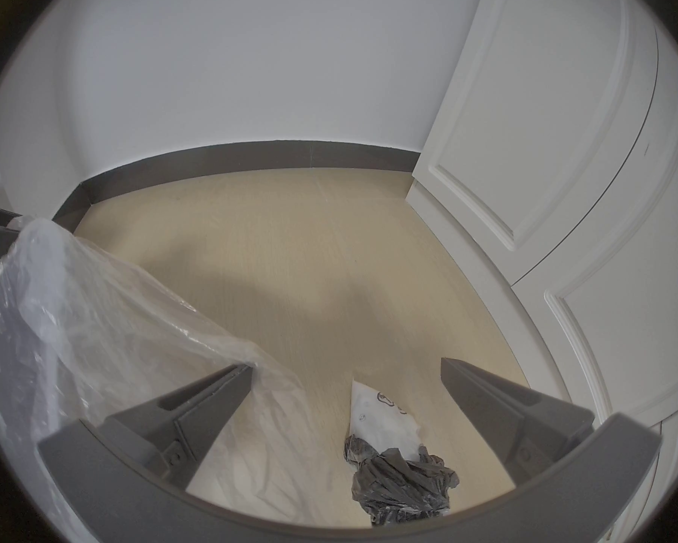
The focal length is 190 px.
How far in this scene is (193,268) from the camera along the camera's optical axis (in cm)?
31.3

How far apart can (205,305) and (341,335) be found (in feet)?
0.741

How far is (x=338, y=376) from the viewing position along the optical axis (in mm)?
258

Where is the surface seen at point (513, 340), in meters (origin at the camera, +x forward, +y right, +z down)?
(0.310, 0.370, 0.150)

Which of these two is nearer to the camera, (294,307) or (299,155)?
(294,307)

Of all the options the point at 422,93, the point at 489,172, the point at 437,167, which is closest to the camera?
the point at 489,172

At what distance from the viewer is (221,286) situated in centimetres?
30.6

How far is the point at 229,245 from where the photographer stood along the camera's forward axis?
35.9cm

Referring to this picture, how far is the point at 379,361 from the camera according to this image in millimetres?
280

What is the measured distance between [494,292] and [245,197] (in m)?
0.637

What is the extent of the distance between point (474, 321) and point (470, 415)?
37.0cm

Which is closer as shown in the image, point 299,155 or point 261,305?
point 261,305

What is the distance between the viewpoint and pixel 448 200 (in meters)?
0.410

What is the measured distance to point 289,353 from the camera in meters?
0.267

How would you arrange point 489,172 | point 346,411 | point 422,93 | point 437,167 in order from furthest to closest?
point 422,93, point 437,167, point 489,172, point 346,411

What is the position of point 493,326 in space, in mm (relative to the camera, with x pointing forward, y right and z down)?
(348, 340, 124)

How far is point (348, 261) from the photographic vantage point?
1.278ft

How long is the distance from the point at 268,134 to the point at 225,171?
6.84 inches

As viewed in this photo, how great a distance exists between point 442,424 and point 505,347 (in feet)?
0.766

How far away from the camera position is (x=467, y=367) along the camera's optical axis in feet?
0.234

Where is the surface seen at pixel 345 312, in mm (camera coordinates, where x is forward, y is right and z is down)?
(321, 12, 68)

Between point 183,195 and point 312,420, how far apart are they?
1.957ft

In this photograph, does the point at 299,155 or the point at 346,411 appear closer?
the point at 346,411
